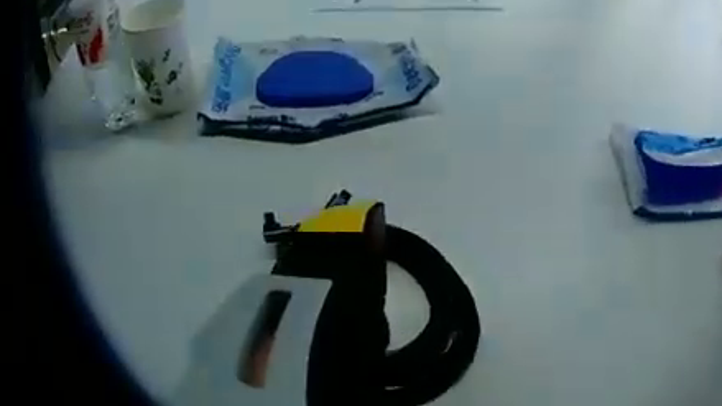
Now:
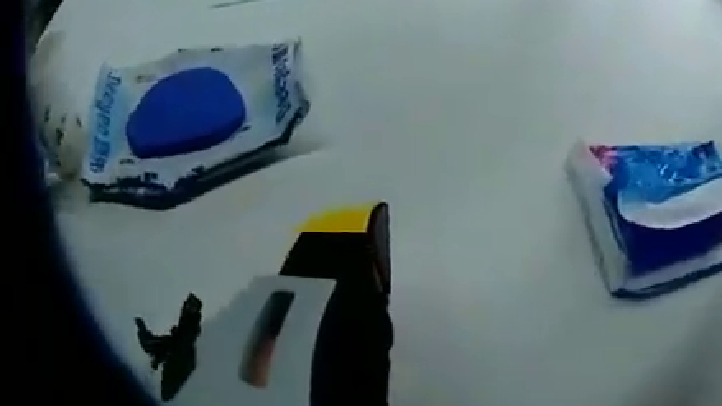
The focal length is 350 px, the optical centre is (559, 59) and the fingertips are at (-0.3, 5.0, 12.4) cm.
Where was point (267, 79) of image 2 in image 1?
[391, 64]
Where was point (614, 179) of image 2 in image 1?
[643, 137]
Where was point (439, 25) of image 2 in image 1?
[511, 46]
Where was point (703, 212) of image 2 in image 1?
[703, 162]
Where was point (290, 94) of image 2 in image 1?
[420, 73]
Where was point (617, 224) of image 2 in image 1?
[641, 160]
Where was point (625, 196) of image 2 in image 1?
[648, 144]
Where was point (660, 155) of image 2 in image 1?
[675, 138]
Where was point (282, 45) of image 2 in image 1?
[398, 43]
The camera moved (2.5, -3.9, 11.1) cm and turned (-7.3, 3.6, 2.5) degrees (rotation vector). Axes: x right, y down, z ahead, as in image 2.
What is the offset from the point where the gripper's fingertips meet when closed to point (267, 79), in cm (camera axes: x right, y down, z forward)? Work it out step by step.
In image 1: (391, 64)
Lens distortion: too large to triangulate
Depth ≈ 18.0 cm
Right of the camera ≈ -20.5 cm
Down from the camera ≈ 1.4 cm
From the fingertips = (right, down, depth) - fingertips = (-20.5, 1.4, 18.0) - (-0.3, 5.0, 12.4) = (-20.2, -3.6, 5.6) cm
Would closing now pinch that exact spot? no
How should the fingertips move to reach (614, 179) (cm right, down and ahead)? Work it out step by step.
In image 1: (643, 137)
Lens distortion: small
Without the rotation = (643, 137) rotated by (7.3, -3.6, -2.5) degrees = (621, 87)
Disparity in y = 87 - 179 = -92 px
Pixels from centre = 87 - 59 = 28 px
Depth = (focal length × move down - pixels from centre × move ahead) / disparity = (350 × (-3.9) - 28 × 11.1) / (-92) = (-1365 - 310.8) / (-92) = -1675.8 / (-92) = 18.2 cm
Right of the camera ≈ 3.0 cm
Down from the camera ≈ 6.6 cm
From the fingertips = (right, down, depth) - fingertips = (3.0, 6.6, 18.2) - (-0.3, 5.0, 12.4) = (3.3, 1.6, 5.8) cm
Would closing now pinch that exact spot? no
